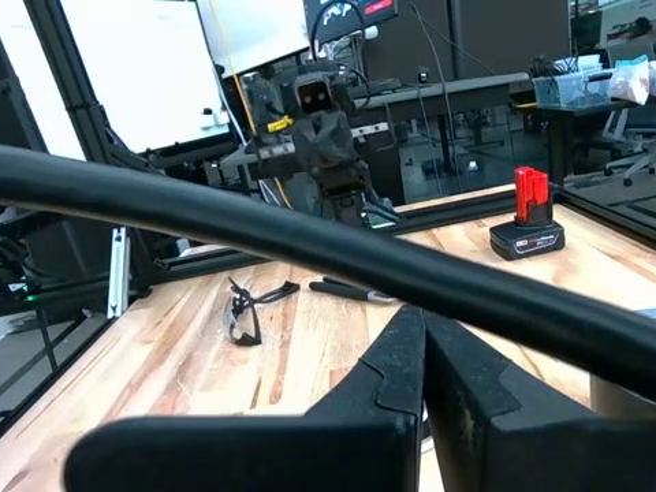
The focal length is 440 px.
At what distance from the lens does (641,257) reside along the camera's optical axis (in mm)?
480

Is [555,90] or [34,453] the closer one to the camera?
[34,453]

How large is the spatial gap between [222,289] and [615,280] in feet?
1.772

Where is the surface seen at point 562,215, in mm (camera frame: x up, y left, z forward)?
(50, -379, 673)

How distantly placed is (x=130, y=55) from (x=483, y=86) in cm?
247.0

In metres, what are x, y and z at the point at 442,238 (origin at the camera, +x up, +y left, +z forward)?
(0.012, -0.186, 0.698)

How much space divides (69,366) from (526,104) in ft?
8.785

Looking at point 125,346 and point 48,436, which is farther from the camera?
point 125,346

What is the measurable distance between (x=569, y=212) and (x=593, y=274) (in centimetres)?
23.0

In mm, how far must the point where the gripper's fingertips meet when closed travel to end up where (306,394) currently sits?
318

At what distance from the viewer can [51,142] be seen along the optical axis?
2.495 m

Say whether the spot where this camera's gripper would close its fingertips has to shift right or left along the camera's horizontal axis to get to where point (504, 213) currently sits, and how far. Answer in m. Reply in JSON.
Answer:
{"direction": "right", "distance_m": 0.287}

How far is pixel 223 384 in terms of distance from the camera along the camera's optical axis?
1.475 feet

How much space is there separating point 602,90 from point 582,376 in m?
2.183

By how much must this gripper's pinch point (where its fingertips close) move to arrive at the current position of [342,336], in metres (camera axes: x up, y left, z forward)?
(-0.080, 0.007, 0.374)

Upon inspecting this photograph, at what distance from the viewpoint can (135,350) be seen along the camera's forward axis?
0.570 m

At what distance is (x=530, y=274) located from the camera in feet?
1.682

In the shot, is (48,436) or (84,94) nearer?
(48,436)

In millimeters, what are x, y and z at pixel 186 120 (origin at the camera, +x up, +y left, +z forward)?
(854, 952, 3132)

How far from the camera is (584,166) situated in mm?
3508

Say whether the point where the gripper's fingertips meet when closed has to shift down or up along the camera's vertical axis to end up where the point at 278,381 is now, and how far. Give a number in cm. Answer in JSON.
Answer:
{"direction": "down", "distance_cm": 11.2}

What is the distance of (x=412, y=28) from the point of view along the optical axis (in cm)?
157.7

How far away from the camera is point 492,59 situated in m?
2.796

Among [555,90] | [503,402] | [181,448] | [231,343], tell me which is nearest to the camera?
[181,448]

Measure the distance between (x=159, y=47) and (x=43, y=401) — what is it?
2.922m

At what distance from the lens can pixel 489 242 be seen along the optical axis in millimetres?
635

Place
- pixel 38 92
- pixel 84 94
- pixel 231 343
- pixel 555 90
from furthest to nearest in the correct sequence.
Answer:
pixel 38 92 → pixel 555 90 → pixel 84 94 → pixel 231 343
